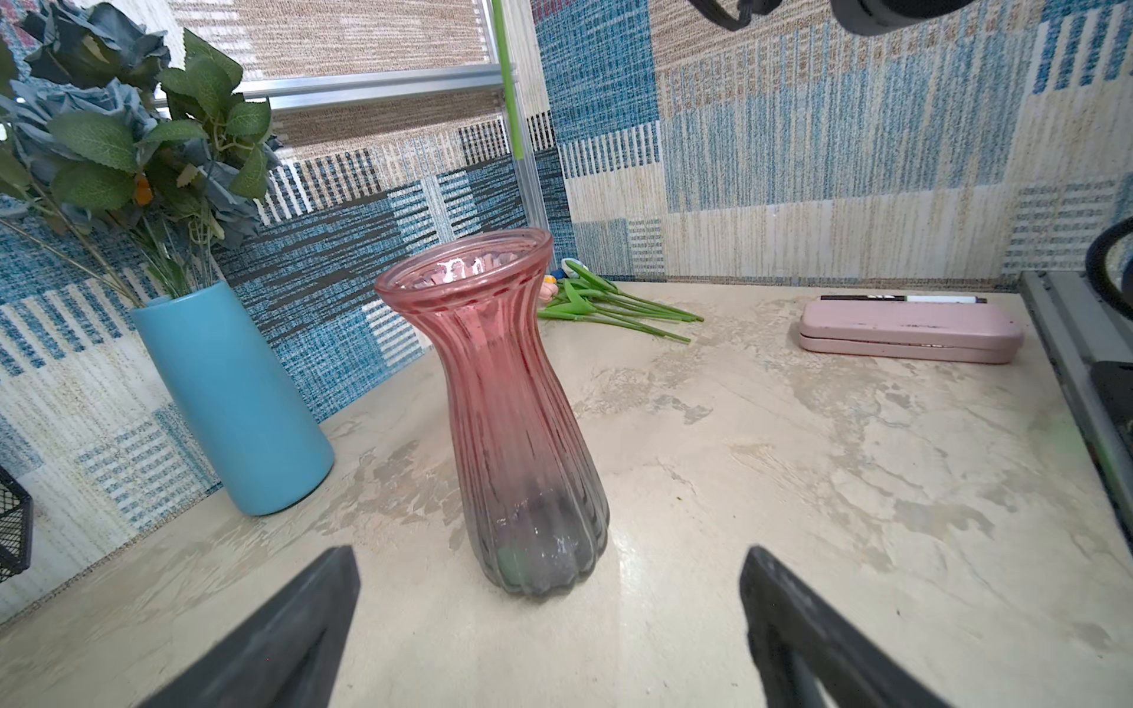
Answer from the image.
Nudging the pink case at (910, 330) so it sits further from the image's vertical centre line means moving it which way, left or right? -> Right
To bring the pink case at (910, 330) to the middle of the view, should the viewport pan left or right? -> Right
